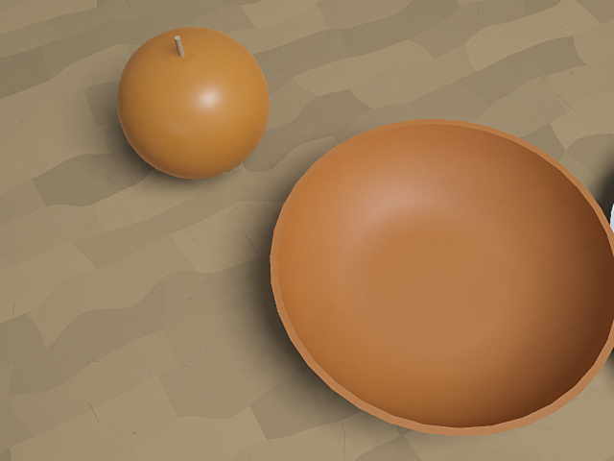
From the lens, the bowl at pixel x=446, y=277 is about 31.1 cm away.
Seen from the camera, the surface at x=405, y=38 lies at a depth of 38.6 cm.
In camera coordinates, the surface at x=128, y=438 has a depth of 28.4 cm.
Looking at the surface at x=406, y=22 and the surface at x=485, y=376, what sits nearer the lens is the surface at x=485, y=376.
